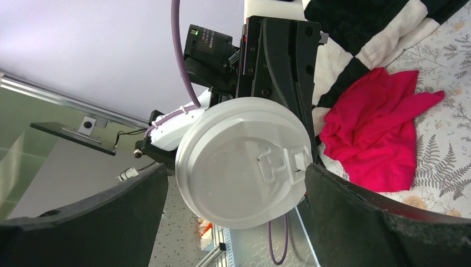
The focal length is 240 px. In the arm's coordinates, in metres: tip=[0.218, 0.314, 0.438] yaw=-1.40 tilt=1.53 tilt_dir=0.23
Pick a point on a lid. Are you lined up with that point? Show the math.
Lid: at (239, 161)
Where the gripper would land, going straight down: (236, 165)
Error right in the image: about 0.001 m
Error up in the image: about 0.003 m
Image right, in the arm's axes = (cos(yaw), sin(yaw)) = (cos(-1.40), sin(-1.40)) = (0.170, -0.985)
Image up, in the arm's axes = (-sin(yaw), cos(yaw)) = (0.985, 0.170)
Move = error right * image right + error up * image up = 0.001 * (0.170, -0.985) + 0.003 * (0.985, 0.170) = (0.003, 0.000) m
Goal = tip + move = (0.218, 0.314) + (0.003, 0.000) = (0.221, 0.314) m
Distance to move = sqrt(0.003^2 + 0.000^2) = 0.003 m
Lined up (within 0.02 m)? 0.003 < 0.02, so yes
